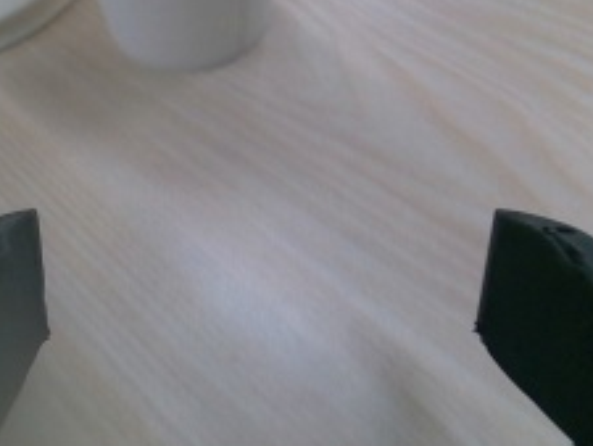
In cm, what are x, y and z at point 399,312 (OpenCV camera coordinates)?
(2.4, 2.2, 14.4)

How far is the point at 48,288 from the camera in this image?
0.450ft

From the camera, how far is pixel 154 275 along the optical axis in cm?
14.2

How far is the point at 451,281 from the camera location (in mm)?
150

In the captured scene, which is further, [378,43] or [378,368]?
[378,43]

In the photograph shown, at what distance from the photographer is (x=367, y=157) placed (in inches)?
6.53

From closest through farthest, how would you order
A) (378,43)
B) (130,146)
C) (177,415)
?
(177,415) → (130,146) → (378,43)

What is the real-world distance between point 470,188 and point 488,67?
4.7 cm

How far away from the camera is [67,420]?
123 millimetres

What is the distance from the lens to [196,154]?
161mm

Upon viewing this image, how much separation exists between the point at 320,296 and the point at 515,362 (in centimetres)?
5.7

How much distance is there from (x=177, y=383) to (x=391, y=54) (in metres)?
0.121

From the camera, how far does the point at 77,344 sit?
0.131m

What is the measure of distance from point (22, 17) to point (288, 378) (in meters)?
0.143

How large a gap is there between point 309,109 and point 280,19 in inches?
1.56

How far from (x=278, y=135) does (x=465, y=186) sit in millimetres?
53

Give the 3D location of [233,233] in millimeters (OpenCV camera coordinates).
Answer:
(-17, 3, 150)

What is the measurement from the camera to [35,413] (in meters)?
0.123

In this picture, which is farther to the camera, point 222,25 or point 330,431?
point 222,25

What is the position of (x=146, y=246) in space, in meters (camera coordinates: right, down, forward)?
(-0.039, 0.006, 0.146)

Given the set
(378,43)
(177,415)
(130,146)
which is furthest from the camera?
(378,43)

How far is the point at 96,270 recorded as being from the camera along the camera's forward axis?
5.55 inches

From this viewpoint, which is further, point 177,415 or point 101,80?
point 101,80
